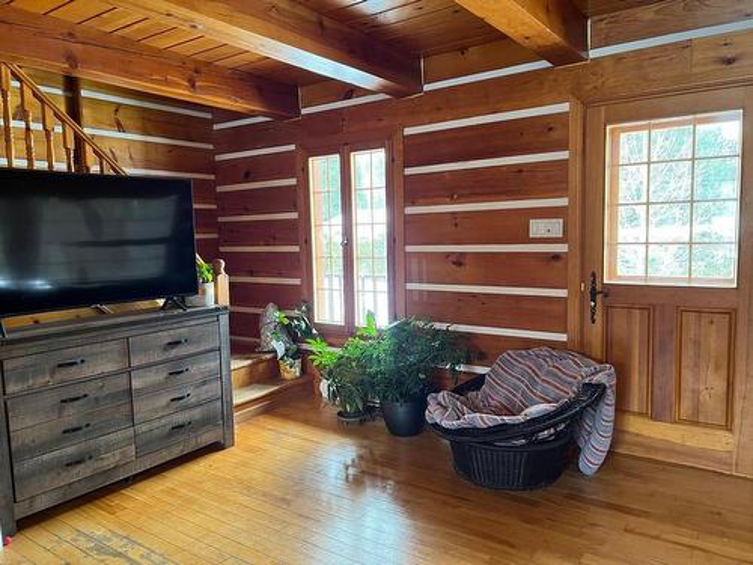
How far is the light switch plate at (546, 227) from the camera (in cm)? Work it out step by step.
Endpoints: (528, 228), (563, 228)
Physical size ≈ 22.0 cm
Apparent size = 563 - 528 = 35 px
Focal length ≈ 540 px
Distance = focal length * physical size / apparent size = 540 * 22.0 / 35 = 339.4 cm
